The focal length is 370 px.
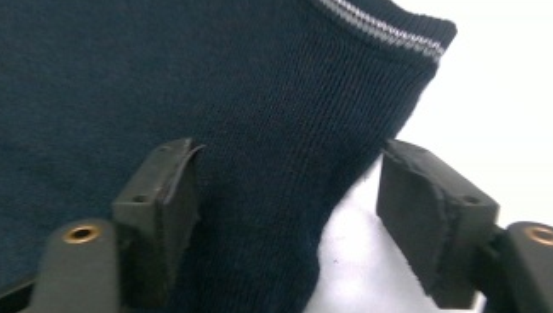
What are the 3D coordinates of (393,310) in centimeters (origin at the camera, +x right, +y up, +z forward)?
(3.2, -4.2, 10.1)

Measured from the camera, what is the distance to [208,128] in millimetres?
116

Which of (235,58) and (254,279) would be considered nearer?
(254,279)

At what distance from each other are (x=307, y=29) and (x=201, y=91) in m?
0.05

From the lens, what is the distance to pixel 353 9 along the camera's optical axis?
13.9 centimetres

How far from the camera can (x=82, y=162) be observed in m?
0.11

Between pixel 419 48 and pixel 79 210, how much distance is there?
117 mm

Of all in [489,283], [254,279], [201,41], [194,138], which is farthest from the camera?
[201,41]

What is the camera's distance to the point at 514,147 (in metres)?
0.13

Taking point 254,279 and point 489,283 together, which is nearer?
point 489,283

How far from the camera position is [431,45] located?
0.419 ft

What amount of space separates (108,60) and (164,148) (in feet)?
0.23

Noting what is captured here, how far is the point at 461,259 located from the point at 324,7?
0.345 feet

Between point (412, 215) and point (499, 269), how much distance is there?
0.02 meters

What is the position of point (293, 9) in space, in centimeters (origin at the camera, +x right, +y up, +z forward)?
(0.7, 5.8, 14.7)

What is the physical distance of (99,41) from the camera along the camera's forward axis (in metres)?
0.15

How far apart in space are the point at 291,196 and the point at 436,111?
58 millimetres

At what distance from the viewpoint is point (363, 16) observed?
13.6 centimetres

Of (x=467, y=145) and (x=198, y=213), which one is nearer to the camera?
(x=198, y=213)

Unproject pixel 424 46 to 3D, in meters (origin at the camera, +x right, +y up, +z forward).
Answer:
(0.049, 0.037, 0.126)

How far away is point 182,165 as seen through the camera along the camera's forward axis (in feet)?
0.28

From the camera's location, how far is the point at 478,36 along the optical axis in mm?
152

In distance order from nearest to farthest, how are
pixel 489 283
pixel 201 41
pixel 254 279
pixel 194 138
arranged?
1. pixel 489 283
2. pixel 254 279
3. pixel 194 138
4. pixel 201 41
